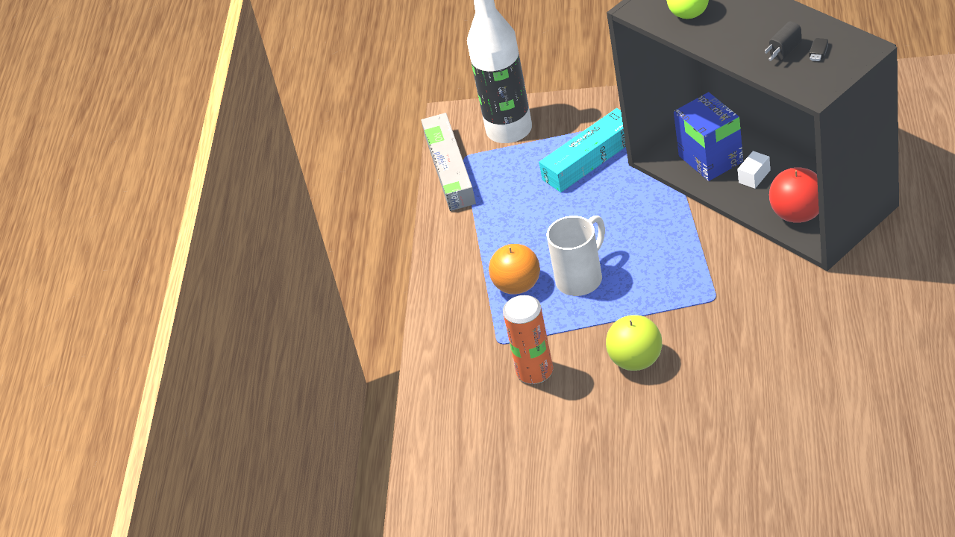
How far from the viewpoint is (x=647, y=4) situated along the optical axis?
281.4cm

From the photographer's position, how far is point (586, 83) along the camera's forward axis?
4.280 metres

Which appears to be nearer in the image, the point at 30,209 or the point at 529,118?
the point at 529,118

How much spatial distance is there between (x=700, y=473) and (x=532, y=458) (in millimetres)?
231

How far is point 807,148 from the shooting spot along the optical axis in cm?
294.8

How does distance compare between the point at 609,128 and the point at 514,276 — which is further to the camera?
the point at 609,128

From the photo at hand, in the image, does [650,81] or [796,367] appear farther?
[650,81]

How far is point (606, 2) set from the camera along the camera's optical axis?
14.677 feet

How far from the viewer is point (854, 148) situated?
2.697 metres

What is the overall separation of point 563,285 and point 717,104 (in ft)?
1.227

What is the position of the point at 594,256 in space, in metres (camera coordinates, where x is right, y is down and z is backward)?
(0.169, -0.018, -2.808)

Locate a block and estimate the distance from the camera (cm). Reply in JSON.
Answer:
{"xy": [753, 169], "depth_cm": 291.3}

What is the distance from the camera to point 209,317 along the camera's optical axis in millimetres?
2729

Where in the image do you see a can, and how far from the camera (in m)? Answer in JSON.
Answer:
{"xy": [528, 338], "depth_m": 2.667}

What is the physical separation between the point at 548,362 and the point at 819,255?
1.422 feet

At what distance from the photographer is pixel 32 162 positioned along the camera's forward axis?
4400mm

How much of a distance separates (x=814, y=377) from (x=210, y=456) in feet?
2.752

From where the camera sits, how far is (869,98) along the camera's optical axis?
266.5 centimetres

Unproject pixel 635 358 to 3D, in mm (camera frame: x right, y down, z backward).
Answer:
(218, 124, -2680)
